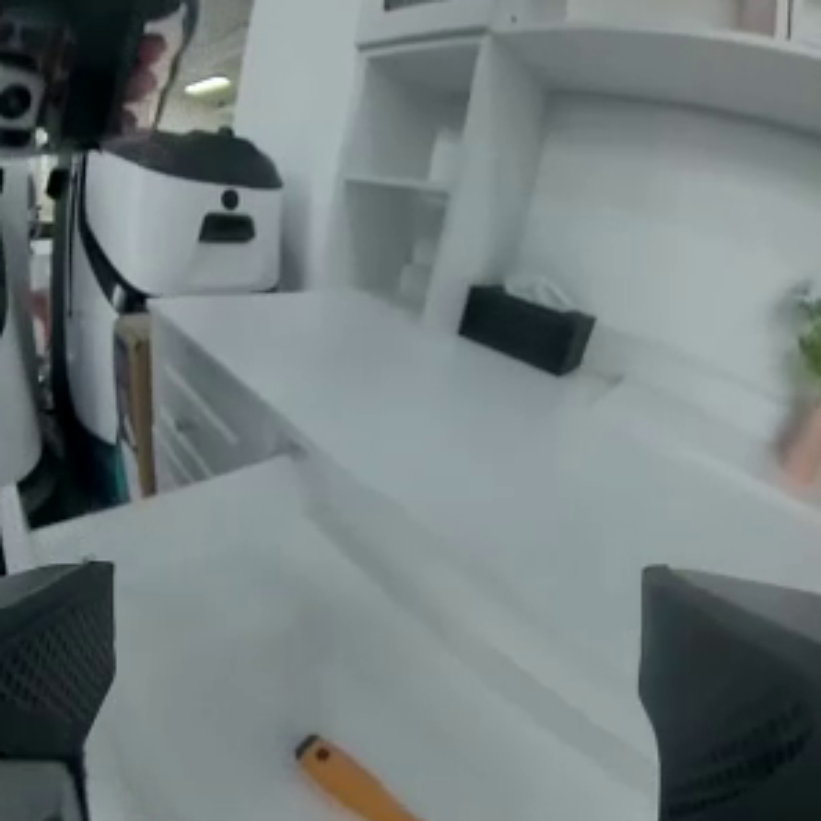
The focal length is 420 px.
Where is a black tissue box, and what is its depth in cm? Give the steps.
Position in the image: (526, 327)
Endpoints: (462, 309), (583, 348)
Span in the image = √((583 - 462)² + (348 - 309)²) = 127 px
Actual span ≈ 21.9 cm
Distance = focal length · actual span / span in the image = 420 · 21.9 / 127 = 72.4 cm
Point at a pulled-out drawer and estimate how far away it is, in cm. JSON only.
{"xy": [324, 656], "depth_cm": 28.8}
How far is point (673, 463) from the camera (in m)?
0.430
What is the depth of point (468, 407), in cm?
48.0
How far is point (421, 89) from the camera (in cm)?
80.8
